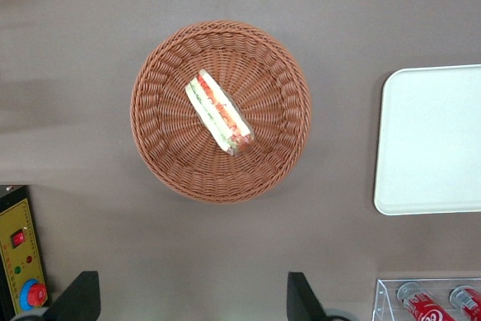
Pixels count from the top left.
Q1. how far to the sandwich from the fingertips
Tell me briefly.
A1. About 13.4 in.

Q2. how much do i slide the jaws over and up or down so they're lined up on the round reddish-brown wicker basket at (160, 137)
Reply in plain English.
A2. Needs 3.6 in to the left and 1.9 in up to point at the round reddish-brown wicker basket.

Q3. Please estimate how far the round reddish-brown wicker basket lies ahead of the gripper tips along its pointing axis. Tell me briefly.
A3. 16.5 in or so.

